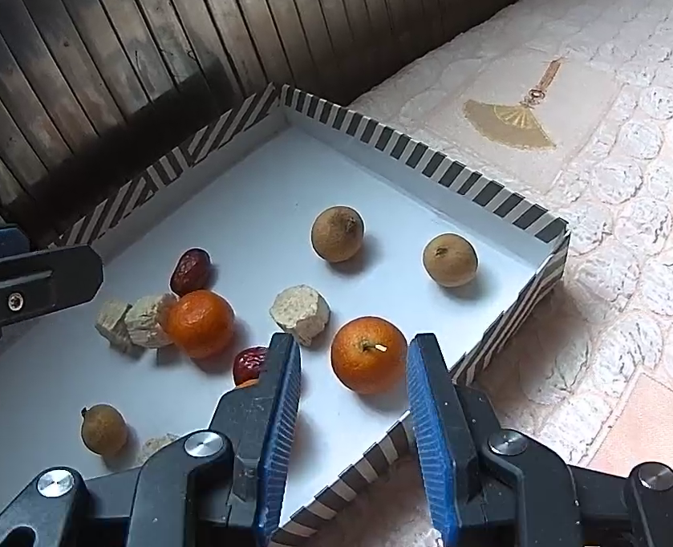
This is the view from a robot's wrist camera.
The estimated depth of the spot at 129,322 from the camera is 0.232 m.
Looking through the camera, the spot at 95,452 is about 0.205 m away.
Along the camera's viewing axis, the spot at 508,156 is 0.275 m out.
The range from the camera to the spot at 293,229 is 0.278 m.
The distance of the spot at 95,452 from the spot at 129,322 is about 0.069 m.
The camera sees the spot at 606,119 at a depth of 0.273 m.
